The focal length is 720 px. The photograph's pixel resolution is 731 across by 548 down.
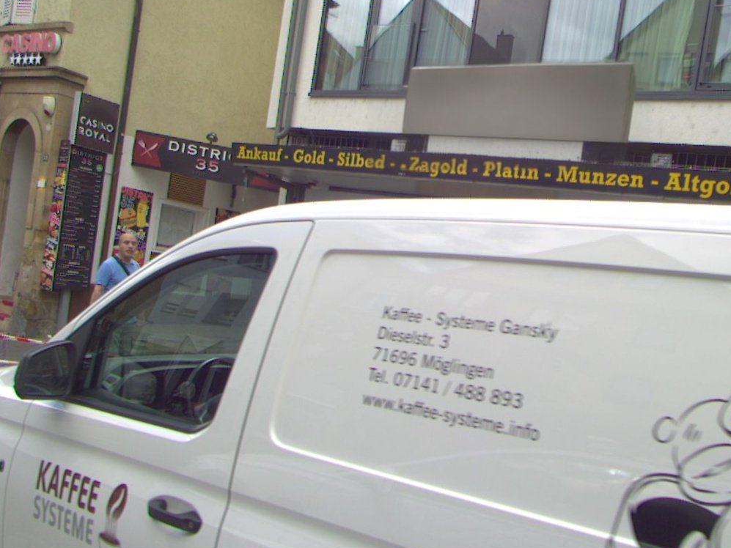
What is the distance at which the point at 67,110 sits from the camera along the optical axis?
12229mm

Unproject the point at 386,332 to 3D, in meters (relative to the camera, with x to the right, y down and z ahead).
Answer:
(0.05, 0.14, 1.72)

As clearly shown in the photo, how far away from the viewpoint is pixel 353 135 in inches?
468

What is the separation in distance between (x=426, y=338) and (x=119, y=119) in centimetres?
1224

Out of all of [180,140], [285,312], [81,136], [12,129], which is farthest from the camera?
[180,140]

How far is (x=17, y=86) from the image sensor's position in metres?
12.8

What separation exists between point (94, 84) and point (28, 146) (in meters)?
1.80

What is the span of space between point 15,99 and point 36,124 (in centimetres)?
89

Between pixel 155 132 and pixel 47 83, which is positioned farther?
pixel 155 132

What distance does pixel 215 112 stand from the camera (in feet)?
47.5

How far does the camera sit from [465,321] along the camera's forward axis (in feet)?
4.67

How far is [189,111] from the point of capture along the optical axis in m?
14.0

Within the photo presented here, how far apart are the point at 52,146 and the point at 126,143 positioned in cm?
131

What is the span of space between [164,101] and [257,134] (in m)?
2.27

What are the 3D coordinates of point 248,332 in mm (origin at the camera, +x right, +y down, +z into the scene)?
(-309, 155, 2001)

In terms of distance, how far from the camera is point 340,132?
11878 millimetres

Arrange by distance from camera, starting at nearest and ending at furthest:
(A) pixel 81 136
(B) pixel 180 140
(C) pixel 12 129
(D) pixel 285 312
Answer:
(D) pixel 285 312 < (A) pixel 81 136 < (C) pixel 12 129 < (B) pixel 180 140

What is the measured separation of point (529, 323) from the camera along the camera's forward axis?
1.27 meters

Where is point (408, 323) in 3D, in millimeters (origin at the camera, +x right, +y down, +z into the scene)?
(103, 112, 1682)

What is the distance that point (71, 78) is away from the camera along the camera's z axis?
39.9 ft

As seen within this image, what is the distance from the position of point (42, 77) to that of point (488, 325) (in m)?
12.4

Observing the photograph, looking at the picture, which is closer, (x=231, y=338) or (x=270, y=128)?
(x=231, y=338)

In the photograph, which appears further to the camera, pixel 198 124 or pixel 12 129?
pixel 198 124
